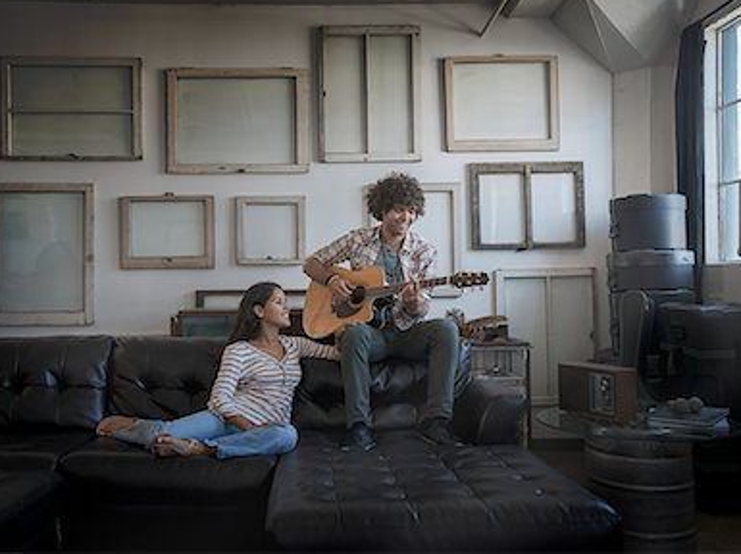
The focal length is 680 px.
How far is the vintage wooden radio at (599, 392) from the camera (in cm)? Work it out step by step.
Edge pixels: (557, 387), (639, 396)
True span ≈ 32.9 cm
Span in pixels = √((639 - 557)² + (396 - 387)²) = 82 px
Depth = focal length × true span / span in pixels = 680 × 32.9 / 82 = 272.8 cm
